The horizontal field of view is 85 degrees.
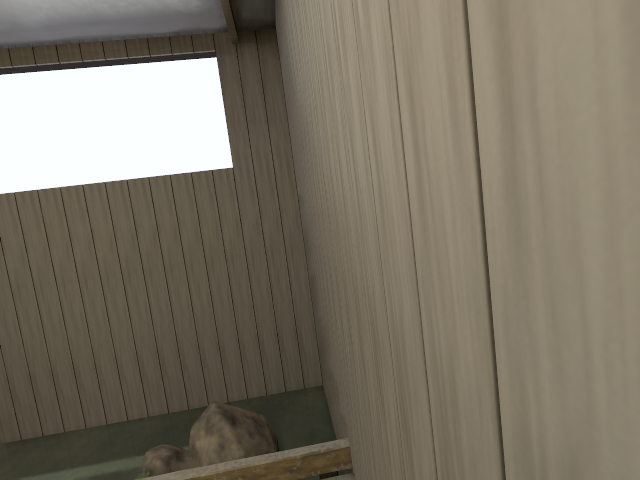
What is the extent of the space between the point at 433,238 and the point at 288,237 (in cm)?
231.9

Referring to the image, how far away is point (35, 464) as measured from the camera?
224.5cm

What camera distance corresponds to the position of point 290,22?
57.63 inches

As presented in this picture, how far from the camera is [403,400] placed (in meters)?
0.553

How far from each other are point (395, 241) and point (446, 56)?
0.250 m

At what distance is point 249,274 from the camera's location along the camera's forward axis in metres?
2.640

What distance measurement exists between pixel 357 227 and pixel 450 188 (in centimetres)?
41.3

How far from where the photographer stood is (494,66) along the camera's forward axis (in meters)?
0.230

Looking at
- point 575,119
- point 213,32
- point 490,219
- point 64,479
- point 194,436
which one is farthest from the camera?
point 213,32

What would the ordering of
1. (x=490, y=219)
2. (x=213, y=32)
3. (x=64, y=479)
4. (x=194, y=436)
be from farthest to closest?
(x=213, y=32), (x=64, y=479), (x=194, y=436), (x=490, y=219)

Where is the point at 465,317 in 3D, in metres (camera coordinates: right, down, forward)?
(0.132, 0.070, 0.315)

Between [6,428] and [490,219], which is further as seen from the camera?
[6,428]

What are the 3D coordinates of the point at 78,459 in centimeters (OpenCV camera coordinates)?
(-155.7, 141.5, 223.9)

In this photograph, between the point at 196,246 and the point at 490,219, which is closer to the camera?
the point at 490,219

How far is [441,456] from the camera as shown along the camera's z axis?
0.422 meters

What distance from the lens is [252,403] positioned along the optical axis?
2.640 meters

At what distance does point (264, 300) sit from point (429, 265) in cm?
239.4

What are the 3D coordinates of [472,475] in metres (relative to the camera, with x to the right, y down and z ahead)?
(0.152, 0.234, 0.345)

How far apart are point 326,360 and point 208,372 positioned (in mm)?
1120

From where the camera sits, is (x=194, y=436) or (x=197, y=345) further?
(x=197, y=345)

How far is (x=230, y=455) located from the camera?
179.8 cm

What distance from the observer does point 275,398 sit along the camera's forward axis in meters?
2.669

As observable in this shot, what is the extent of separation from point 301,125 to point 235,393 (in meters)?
2.122
